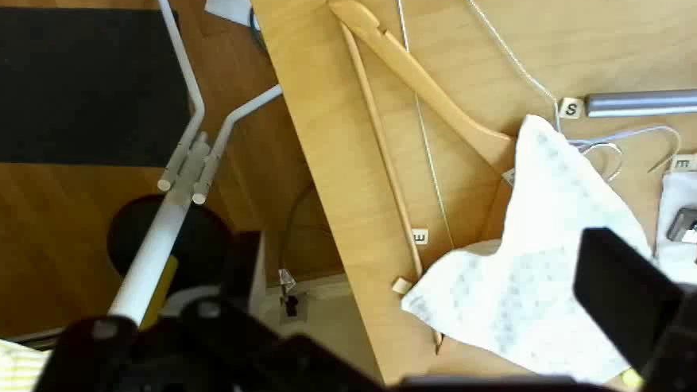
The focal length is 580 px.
Depth to point (517, 281), please.
That's 62.8 centimetres.

Is point (437, 360) farther from the camera than point (404, 241), or is it the other way around?
point (437, 360)

Point (451, 151) and point (45, 224): which of them is farther from the lens?
Point (45, 224), by depth.

